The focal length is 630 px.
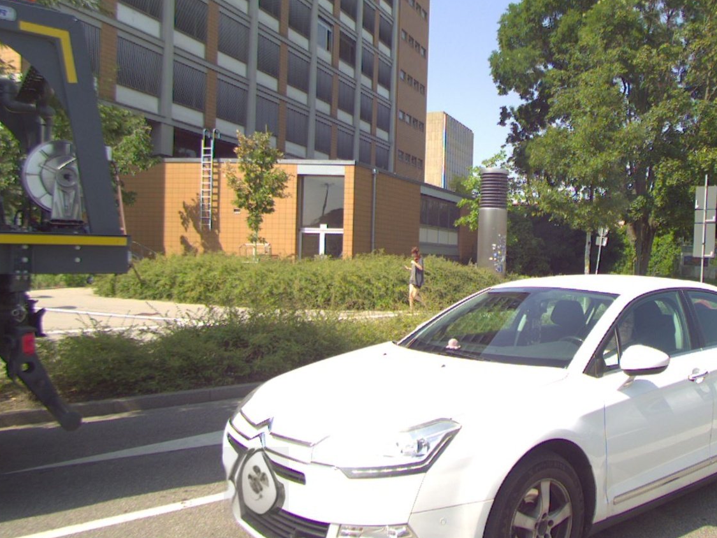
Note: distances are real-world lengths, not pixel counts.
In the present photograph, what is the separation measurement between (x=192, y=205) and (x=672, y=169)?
2163 cm

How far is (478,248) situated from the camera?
20.1 metres

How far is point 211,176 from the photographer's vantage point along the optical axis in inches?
1080

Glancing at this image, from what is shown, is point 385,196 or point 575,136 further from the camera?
point 385,196

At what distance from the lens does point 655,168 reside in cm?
3134

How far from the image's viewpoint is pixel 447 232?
34481mm

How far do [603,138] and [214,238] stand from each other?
18589 millimetres

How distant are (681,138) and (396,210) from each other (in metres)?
14.6

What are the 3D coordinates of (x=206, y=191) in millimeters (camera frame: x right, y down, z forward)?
(-6336, -3155, 27736)

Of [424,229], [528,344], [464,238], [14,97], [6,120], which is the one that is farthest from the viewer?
[464,238]

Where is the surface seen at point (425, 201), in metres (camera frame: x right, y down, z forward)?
(3.43, -3.25, 31.77)

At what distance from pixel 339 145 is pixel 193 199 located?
22.3 meters

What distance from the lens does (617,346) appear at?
398 cm

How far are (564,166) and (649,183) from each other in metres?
24.7

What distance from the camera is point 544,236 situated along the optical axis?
144 ft

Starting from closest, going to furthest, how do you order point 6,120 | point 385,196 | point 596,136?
point 6,120, point 596,136, point 385,196

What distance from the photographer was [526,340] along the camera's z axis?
495 cm

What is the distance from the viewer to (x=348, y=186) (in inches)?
1001

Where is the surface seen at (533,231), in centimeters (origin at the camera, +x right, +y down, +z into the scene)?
(1119, -228, 3935)

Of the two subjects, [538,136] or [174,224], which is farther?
[174,224]

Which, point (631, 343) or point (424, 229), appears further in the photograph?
point (424, 229)

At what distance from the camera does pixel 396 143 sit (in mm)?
57717

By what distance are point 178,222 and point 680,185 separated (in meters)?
25.4
